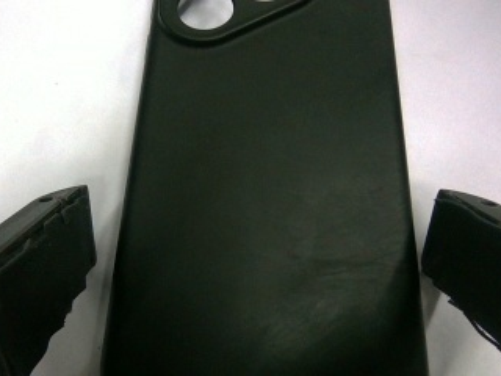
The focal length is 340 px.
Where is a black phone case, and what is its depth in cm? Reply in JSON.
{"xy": [265, 287], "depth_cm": 8.6}
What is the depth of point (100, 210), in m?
0.10
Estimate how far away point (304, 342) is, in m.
0.08
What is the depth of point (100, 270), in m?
0.09
